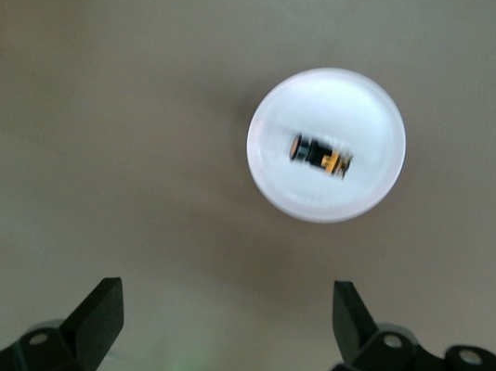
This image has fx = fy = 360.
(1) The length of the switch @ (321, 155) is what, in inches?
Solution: 2.7 in
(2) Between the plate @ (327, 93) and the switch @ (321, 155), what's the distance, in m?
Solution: 0.074 m
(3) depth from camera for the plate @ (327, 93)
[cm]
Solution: 41.9 cm
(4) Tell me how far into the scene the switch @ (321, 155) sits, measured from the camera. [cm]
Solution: 41.0 cm
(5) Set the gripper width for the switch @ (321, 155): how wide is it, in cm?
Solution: 2.9 cm
